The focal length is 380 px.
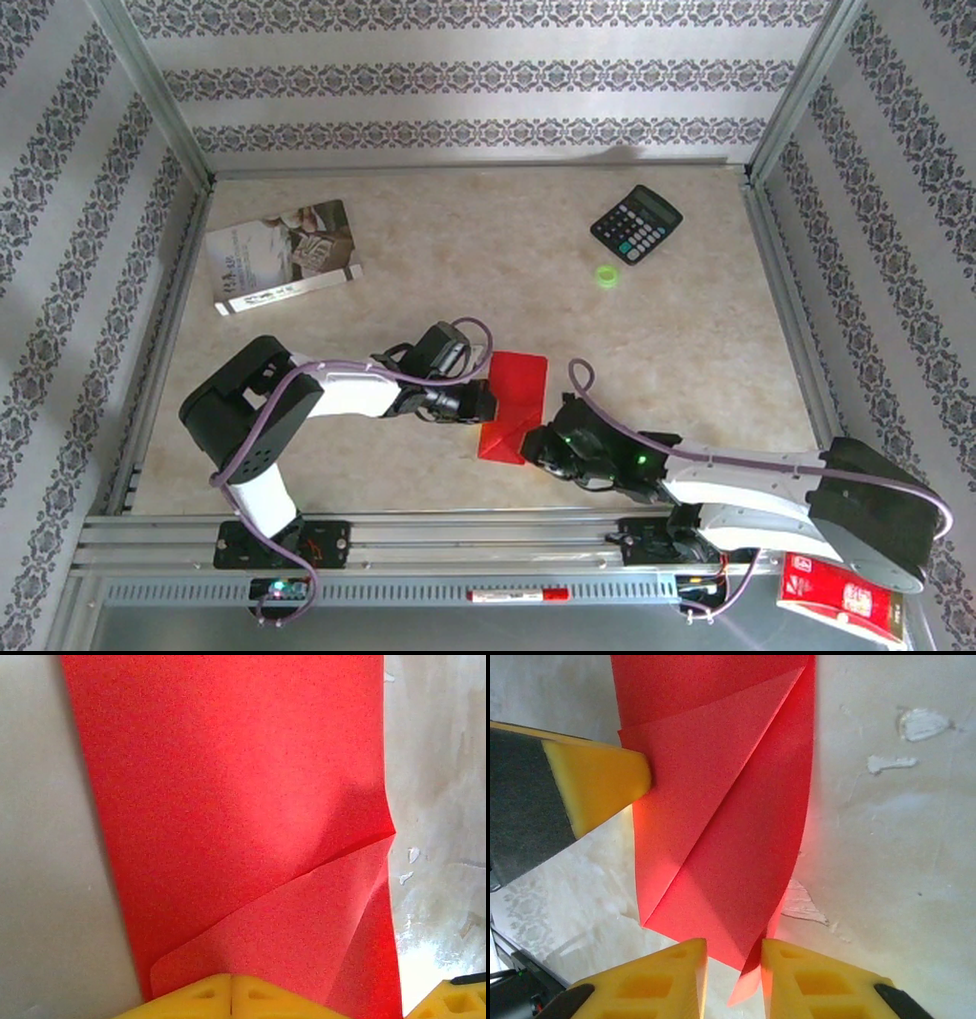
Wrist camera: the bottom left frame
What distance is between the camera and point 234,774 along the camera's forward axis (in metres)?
0.086

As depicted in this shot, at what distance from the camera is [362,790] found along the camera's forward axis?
122mm

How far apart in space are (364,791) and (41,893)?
98 millimetres

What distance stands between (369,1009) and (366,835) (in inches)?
2.70

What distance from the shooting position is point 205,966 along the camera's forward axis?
0.087 m

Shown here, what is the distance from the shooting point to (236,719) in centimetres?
8.5

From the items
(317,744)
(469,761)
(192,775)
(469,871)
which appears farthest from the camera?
(469,871)

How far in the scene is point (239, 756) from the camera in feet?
0.285

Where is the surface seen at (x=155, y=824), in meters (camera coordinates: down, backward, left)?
(-0.003, -0.075, 0.018)

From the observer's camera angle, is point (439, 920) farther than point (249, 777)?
Yes

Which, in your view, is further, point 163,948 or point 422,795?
point 422,795

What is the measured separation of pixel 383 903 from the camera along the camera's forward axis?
0.455ft

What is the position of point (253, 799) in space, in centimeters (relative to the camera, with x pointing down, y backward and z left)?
(-0.9, -9.1, -0.2)

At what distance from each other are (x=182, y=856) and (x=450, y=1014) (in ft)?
0.417

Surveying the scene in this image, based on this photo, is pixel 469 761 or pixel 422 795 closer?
pixel 422 795

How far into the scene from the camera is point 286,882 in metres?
0.103

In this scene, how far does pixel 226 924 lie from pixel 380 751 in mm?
78

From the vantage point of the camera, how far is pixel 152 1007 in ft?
0.234

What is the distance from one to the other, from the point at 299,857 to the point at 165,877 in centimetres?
4.3

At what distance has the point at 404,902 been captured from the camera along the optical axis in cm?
15.5

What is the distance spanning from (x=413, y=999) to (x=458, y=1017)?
42 millimetres

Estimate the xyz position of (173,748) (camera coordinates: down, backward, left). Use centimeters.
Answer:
(-1.8, -7.6, 1.4)

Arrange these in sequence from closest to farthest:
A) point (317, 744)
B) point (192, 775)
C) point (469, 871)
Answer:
point (192, 775), point (317, 744), point (469, 871)
